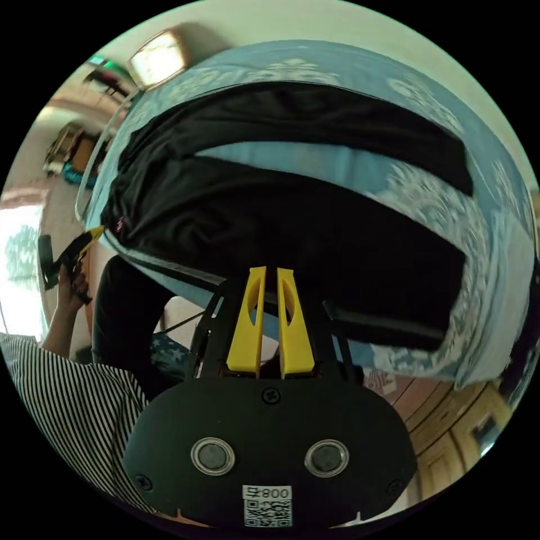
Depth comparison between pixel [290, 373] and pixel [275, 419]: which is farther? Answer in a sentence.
Pixel [290, 373] is the farther one.
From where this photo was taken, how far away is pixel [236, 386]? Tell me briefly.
Close to 4.7 centimeters.
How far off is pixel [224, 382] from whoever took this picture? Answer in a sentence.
It's roughly 4.8 centimeters from the lens.
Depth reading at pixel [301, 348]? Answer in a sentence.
That's 6.7 centimeters.
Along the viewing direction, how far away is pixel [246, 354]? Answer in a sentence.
It's 6.4 centimeters away.
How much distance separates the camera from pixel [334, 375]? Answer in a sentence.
The camera is 5.5 centimeters from pixel [334, 375].
